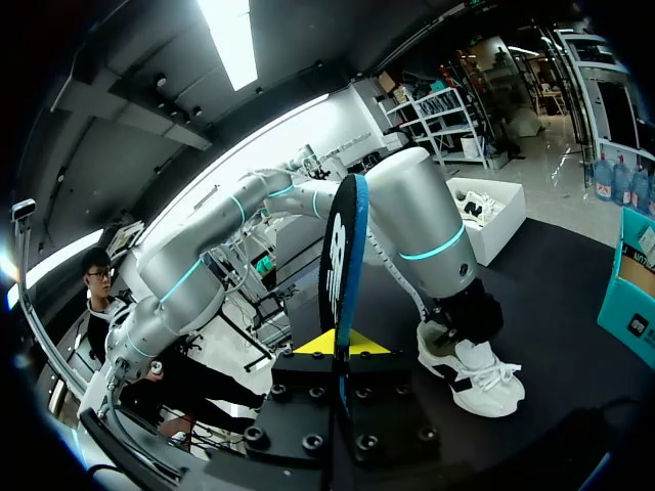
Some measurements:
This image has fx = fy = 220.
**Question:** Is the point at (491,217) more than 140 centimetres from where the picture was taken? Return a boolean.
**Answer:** False

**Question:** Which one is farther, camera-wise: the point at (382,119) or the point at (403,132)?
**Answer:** Comparing the point at (382,119) with the point at (403,132), the object at greater depth is the point at (382,119).

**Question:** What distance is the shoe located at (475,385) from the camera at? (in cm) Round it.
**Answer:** The depth of the shoe located at (475,385) is 28 centimetres.

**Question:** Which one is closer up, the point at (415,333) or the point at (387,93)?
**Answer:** Measured from the camera, the closer of the point at (415,333) and the point at (387,93) is the point at (415,333).

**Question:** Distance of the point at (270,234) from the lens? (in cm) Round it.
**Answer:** The z-distance from the camera to the point at (270,234) is 420 centimetres.

